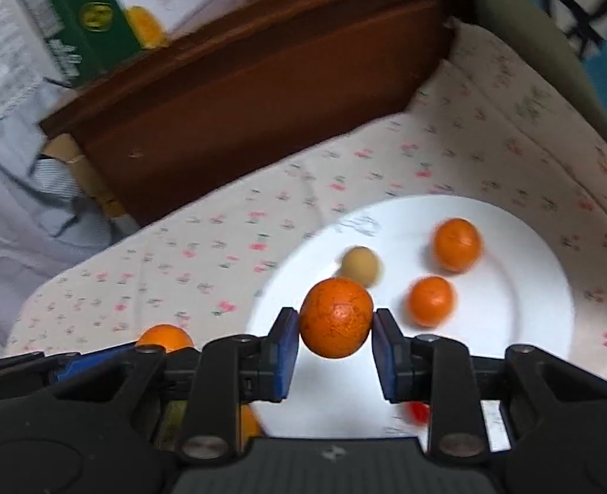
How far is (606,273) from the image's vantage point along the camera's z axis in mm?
214

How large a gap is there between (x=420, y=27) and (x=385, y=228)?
0.672 feet

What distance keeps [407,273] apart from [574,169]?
131mm

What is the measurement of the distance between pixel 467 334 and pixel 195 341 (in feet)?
0.671

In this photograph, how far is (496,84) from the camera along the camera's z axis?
0.971 feet

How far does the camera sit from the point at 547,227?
10.26 inches

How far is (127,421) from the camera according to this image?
0.207 feet

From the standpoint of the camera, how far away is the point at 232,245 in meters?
0.392

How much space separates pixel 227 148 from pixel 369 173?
6.73 inches

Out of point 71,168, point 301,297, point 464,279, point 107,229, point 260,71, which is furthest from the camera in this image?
point 107,229

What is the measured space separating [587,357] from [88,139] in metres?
0.519

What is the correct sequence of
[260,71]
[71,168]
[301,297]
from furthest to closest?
1. [71,168]
2. [260,71]
3. [301,297]

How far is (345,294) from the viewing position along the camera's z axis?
0.148 meters

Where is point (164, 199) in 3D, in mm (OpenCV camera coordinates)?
(-173, -57, 520)

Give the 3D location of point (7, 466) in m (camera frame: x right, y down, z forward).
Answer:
(-0.043, 0.032, 0.046)

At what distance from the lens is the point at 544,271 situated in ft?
0.761

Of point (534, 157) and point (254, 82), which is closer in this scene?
point (534, 157)

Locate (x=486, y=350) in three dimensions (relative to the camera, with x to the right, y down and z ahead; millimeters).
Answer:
(102, 60, 226)

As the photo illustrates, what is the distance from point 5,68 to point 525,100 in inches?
30.07

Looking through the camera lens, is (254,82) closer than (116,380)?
No

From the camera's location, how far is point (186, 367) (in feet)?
0.309

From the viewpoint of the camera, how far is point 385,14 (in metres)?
0.359
